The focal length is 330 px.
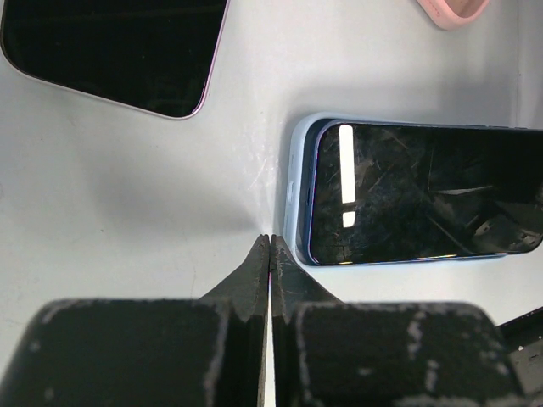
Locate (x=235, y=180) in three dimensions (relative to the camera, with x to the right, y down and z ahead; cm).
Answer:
(-1.8, -1.2, 15.2)

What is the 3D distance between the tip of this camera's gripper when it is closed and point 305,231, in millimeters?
18

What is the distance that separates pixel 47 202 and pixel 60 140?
25 millimetres

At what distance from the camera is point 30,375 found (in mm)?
30

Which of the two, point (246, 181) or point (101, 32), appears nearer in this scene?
point (101, 32)

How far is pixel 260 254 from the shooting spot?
0.12m

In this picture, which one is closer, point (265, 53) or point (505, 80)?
point (265, 53)

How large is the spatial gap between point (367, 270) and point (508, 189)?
0.09 metres

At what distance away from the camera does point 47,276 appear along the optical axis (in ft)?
0.44

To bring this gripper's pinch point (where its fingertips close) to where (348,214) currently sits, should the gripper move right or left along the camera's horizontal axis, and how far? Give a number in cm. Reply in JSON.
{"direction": "right", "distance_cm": 3.7}

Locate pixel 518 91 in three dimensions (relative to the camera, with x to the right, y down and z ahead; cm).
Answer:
(14.7, -6.9, 19.7)

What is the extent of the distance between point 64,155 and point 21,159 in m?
0.01

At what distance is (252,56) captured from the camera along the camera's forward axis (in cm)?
14.3

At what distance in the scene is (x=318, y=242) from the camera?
0.516ft

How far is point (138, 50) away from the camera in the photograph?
123 mm

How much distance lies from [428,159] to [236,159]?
0.10 metres

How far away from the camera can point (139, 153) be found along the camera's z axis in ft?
0.45

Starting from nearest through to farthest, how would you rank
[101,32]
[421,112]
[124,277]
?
1. [101,32]
2. [124,277]
3. [421,112]

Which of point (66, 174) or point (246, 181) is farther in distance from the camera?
point (246, 181)

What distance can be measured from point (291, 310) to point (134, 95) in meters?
0.10

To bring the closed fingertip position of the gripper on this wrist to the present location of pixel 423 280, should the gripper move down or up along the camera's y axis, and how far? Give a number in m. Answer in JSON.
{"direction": "down", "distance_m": 0.028}

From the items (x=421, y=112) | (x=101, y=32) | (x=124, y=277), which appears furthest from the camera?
(x=421, y=112)

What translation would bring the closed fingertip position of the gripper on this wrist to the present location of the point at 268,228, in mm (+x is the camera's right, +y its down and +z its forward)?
(-1, -7, 13)

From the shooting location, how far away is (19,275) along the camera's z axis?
0.13 metres

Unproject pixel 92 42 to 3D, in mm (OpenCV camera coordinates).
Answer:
(-65, -59, 118)

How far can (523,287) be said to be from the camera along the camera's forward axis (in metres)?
0.23

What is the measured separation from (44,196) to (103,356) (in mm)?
123
